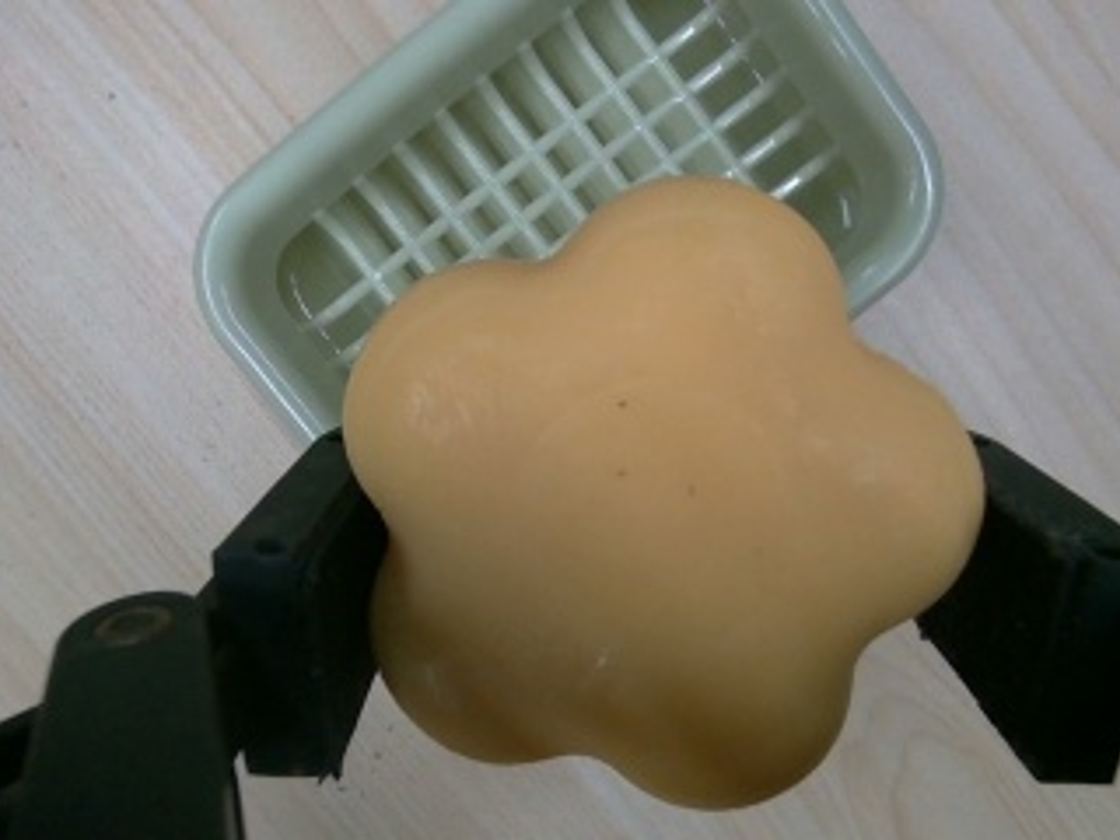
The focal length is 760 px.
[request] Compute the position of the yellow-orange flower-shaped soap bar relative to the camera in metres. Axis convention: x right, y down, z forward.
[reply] (0.008, 0.006, 0.068)
